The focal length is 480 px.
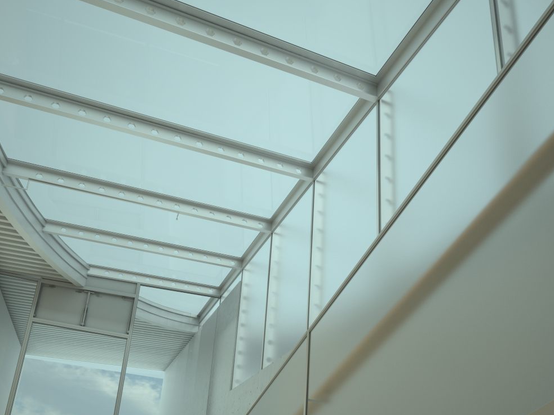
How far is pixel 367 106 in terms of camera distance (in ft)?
21.2

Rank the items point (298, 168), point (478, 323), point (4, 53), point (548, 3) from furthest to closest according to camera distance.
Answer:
point (298, 168) > point (4, 53) > point (548, 3) > point (478, 323)

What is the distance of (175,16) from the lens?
559cm

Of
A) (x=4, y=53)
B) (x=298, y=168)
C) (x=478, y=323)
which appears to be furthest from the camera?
(x=298, y=168)

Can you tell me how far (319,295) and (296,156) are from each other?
2.27m

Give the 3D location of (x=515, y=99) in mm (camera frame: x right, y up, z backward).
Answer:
(668, 286, -1477)

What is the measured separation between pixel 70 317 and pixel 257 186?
523 cm

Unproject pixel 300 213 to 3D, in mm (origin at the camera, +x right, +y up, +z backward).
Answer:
(362, -108, -7792)

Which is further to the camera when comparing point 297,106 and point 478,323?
point 297,106

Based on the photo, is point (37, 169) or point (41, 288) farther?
point (41, 288)

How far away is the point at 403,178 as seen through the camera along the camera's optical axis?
5.11 metres

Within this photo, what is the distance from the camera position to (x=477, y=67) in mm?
4554

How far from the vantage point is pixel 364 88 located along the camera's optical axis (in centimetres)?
626

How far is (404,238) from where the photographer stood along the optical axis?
69.9 inches

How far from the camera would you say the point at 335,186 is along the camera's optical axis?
22.2 feet

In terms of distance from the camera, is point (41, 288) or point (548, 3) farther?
point (41, 288)

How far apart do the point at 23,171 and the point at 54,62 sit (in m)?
2.28

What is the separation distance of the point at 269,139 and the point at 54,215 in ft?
14.6

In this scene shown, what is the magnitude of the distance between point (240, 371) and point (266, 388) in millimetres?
6244

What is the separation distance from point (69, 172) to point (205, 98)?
278 cm

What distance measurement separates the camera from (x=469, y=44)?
479 centimetres

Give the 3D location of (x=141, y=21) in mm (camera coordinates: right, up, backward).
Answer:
(-1330, 1749, -5440)

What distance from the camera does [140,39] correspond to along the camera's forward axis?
591 cm
